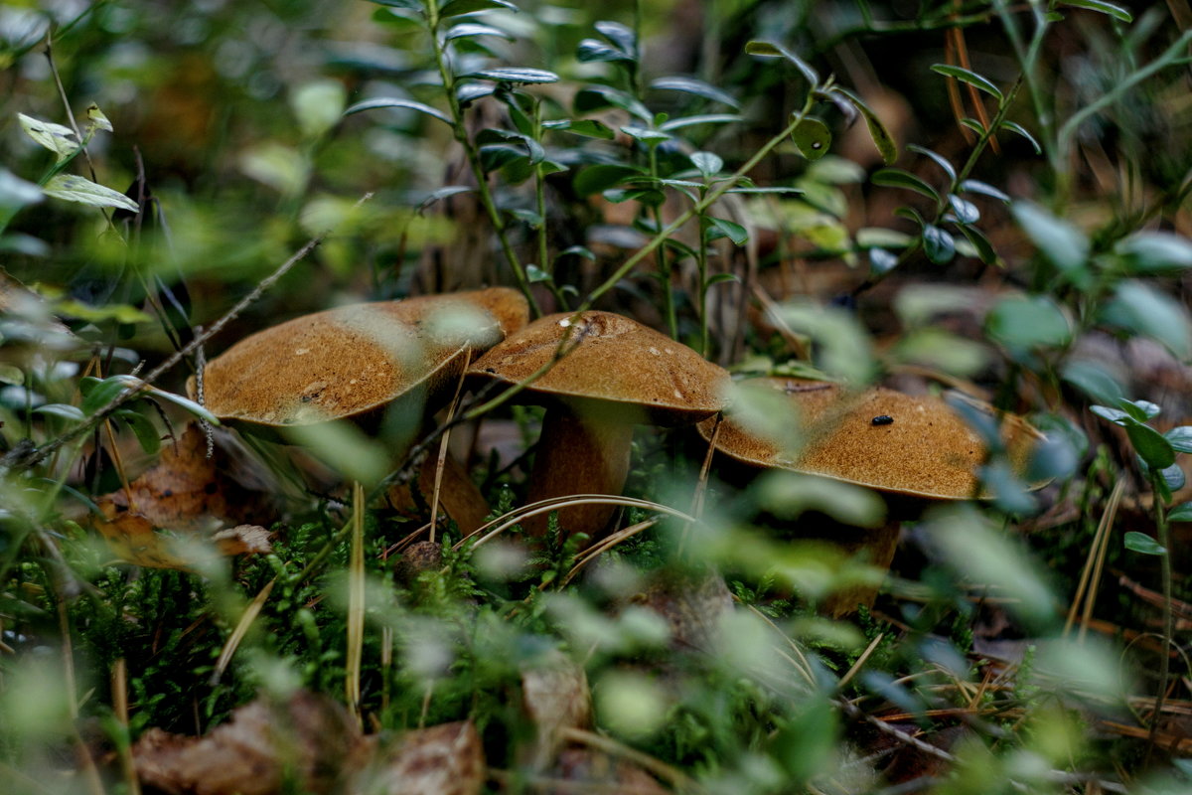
Input: The length of the small mushroom @ x=876, y=454 is what? A rough figure will do.
Output: Approximately 7 cm.
Input: Teleop here, how wide is the dry fallen leaf @ x=185, y=504 so I can set the jaws? A rough figure will do.
Output: Probably around 3 cm.
Input: Which is more close to camera, the small mushroom @ x=876, y=454 or the dry fallen leaf @ x=185, y=504?
Output: That's the small mushroom.
Input: Report the longest visible dimension of the dry grass blade @ x=357, y=602. A rough figure will do.
Output: Around 5 cm long.
Input: To grasp the mushroom stem @ x=578, y=468, what opening width is needed? A rough figure will do.
Output: I'd estimate 2 cm.
